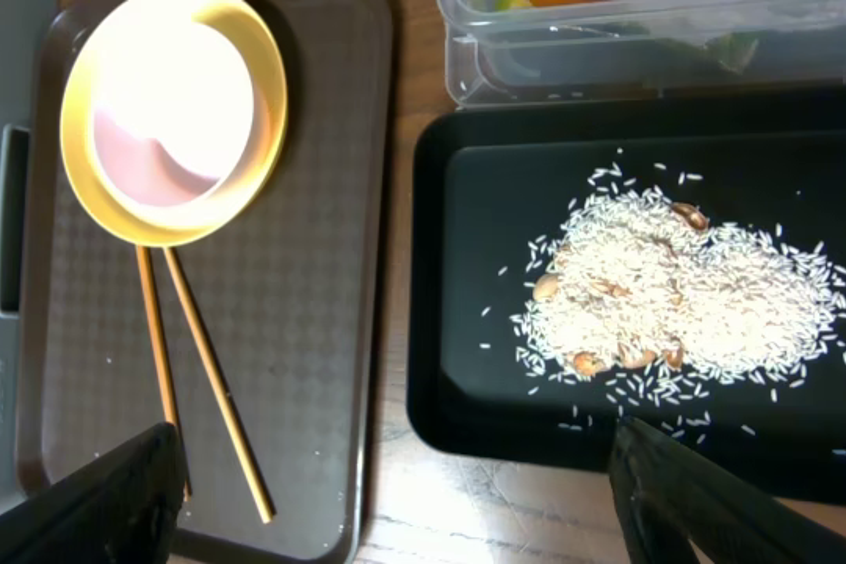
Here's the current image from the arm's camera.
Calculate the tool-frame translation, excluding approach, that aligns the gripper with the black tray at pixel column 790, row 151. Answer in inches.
It's 8.1 inches right and 0.9 inches up.
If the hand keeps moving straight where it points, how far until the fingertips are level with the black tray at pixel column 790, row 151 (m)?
Roughly 0.193 meters.
